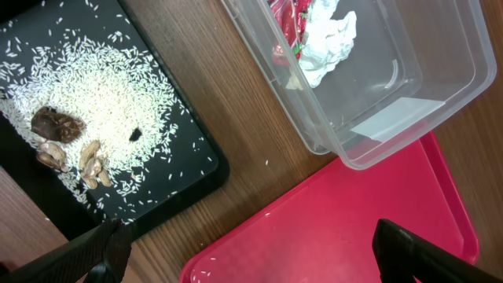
Which way should I jog the tool to line it up with the black tray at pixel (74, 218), left or right? left
